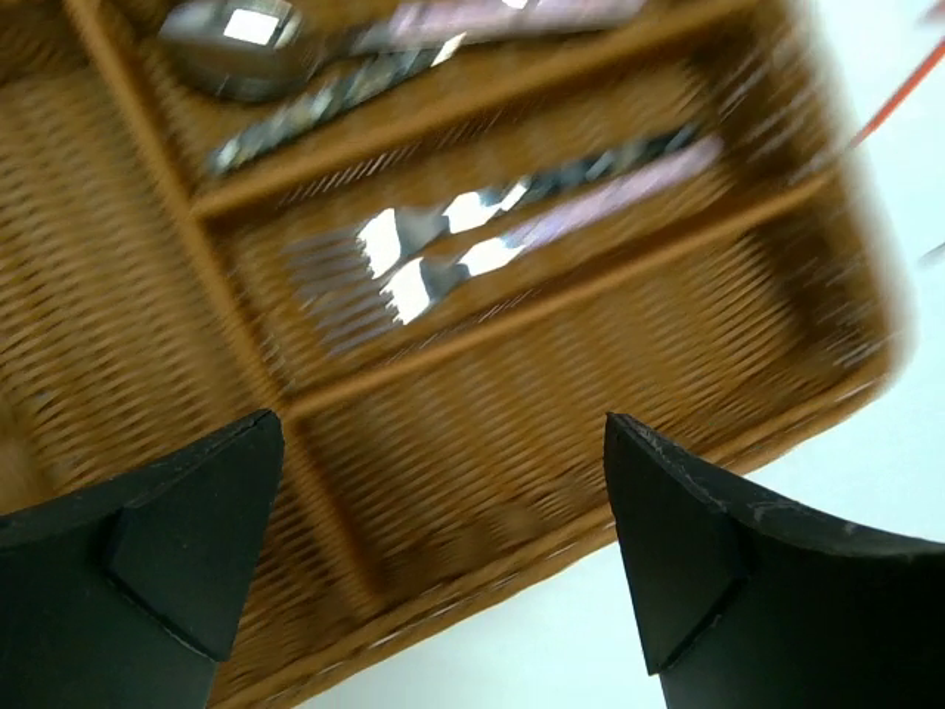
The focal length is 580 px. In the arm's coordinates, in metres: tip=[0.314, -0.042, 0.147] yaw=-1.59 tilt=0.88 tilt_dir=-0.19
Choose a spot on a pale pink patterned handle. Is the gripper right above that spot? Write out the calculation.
Pale pink patterned handle: pixel (681, 166)
Spot straight below the gripper: (396, 389)
Gap right in the picture ≈ 0.142 m
Gap up in the picture ≈ 0.112 m
Picture right, in the arm's axes = (cos(yaw), sin(yaw)) = (cos(-1.59), sin(-1.59)) = (-0.019, -1.000)
Picture up, in the arm's axes = (-sin(yaw), cos(yaw)) = (1.000, -0.019)
Move = gap right × picture right + gap up × picture up = 0.142 × (-0.019, -1.000) + 0.112 × (1.000, -0.019) = (0.109, -0.144) m
Goal = tip + move = (0.314, -0.042) + (0.109, -0.144) = (0.423, -0.186) m
Length of the move = √(0.109² + (-0.144)²) = 0.181 m
Lined up (within 0.02 m)? 0.181 ≥ 0.02, so no
